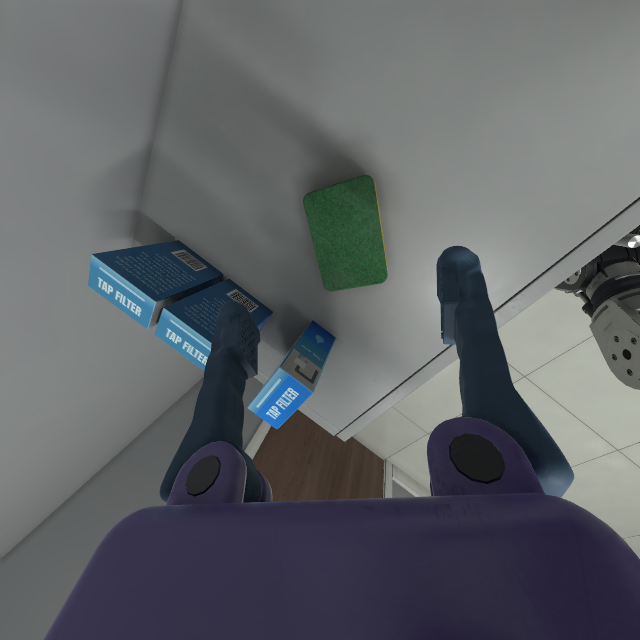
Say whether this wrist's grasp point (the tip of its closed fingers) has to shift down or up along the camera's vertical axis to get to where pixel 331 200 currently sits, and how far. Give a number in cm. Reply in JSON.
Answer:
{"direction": "up", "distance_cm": 9.4}

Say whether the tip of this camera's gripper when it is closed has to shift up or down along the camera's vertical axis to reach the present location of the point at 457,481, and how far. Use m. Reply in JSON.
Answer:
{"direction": "down", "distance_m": 0.043}

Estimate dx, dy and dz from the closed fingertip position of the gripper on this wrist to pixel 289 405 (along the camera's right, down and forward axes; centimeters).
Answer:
(-3.9, 9.4, 10.0)

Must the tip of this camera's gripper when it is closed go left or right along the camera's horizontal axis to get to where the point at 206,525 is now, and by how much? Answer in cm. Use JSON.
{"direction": "left", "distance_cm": 2.9}

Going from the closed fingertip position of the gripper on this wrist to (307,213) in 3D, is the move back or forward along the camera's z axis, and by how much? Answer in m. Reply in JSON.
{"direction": "forward", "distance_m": 0.092}

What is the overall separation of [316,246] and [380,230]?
61 millimetres

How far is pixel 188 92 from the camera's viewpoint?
24.1 centimetres

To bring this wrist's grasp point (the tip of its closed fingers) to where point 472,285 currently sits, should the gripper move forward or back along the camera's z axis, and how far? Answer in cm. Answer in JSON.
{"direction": "back", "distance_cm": 4.1}

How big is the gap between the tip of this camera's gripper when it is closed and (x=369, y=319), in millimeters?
161

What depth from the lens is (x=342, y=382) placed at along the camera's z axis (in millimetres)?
337

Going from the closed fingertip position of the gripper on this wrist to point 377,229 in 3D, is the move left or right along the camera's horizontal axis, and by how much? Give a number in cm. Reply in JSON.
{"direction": "right", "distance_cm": 4.1}

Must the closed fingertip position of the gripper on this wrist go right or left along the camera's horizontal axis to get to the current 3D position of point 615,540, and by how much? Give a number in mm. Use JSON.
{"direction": "right", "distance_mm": 26}

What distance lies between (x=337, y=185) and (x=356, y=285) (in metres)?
0.090

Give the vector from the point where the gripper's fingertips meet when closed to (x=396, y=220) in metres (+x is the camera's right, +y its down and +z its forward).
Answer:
(0.065, -0.085, 0.103)

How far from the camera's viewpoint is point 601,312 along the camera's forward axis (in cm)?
55.8

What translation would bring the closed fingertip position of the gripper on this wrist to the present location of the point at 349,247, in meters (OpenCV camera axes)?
(0.018, -0.056, 0.094)

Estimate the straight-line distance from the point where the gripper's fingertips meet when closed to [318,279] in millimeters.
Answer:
154

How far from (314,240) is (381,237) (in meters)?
0.063

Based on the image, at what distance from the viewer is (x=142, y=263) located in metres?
0.249

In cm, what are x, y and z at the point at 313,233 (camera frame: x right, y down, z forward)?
(-0.6, -8.2, 23.3)
